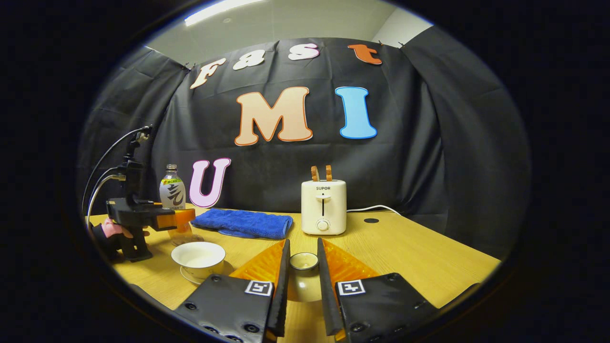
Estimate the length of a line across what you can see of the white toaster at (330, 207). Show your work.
Actual size ≈ 13.1 cm
Endpoints: (301, 207), (346, 207)
Apparent size = 346 - 301 = 45 px
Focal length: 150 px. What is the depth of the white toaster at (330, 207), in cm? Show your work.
Depth = focal length · actual size / apparent size = 150 · 13.1 / 45 = 43.7 cm
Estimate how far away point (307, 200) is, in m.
0.437
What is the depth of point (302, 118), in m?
0.680
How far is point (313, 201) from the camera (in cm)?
42.7
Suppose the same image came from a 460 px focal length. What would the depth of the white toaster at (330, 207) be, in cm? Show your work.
Depth = focal length · actual size / apparent size = 460 · 13.1 / 45 = 133.9 cm
